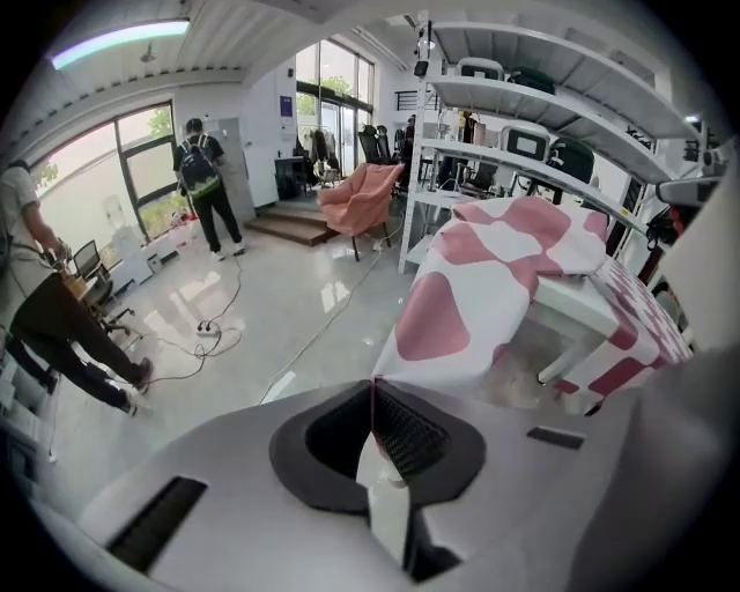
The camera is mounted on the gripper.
Input: Find a pink armchair and give the pixel.
Output: (361, 198)
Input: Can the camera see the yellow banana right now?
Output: No.
